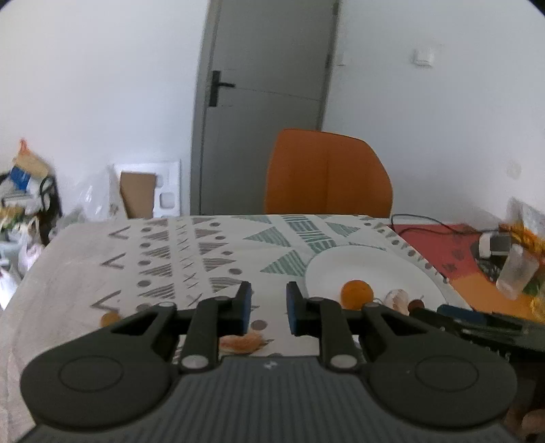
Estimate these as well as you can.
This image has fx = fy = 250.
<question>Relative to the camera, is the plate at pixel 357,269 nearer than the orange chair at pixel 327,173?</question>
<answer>Yes</answer>
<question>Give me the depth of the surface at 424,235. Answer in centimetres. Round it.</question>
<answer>Depth: 57 centimetres.</answer>
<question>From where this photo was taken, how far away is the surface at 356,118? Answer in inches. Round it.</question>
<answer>Maybe 53 inches.</answer>
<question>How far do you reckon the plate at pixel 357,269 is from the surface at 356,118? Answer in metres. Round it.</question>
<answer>I get 1.28 metres.</answer>
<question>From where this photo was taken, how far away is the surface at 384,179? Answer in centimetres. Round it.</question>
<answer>82 centimetres.</answer>
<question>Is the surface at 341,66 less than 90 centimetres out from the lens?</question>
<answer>No</answer>
